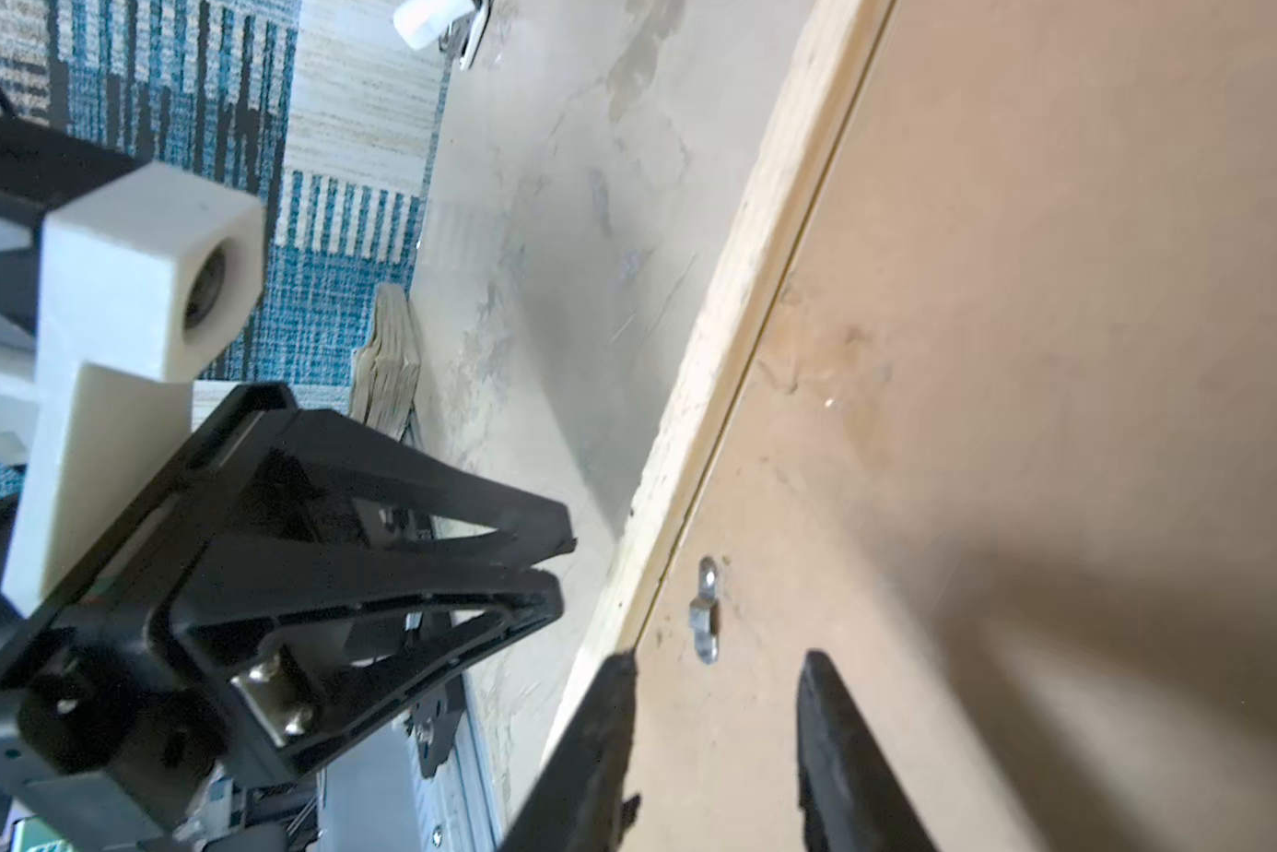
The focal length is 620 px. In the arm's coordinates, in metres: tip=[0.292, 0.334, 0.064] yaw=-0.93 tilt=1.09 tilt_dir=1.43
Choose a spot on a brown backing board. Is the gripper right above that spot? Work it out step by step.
Brown backing board: pixel (1158, 477)
Spot straight below the gripper: (874, 649)
Error right in the image ~ 0.051 m
Error up in the image ~ 0.030 m
Image right, in the arm's axes = (cos(yaw), sin(yaw)) = (cos(-0.93), sin(-0.93)) = (0.598, -0.802)
Image up, in the arm's axes = (-sin(yaw), cos(yaw)) = (0.802, 0.598)
Move = error right * image right + error up * image up = 0.051 * (0.598, -0.802) + 0.030 * (0.802, 0.598) = (0.055, -0.023) m
Target = tip + move = (0.292, 0.334) + (0.055, -0.023) = (0.347, 0.311) m
Length of the move = sqrt(0.055**2 + (-0.023)**2) = 0.060 m
Lined up (within 0.02 m)? 0.060 >= 0.02, so no
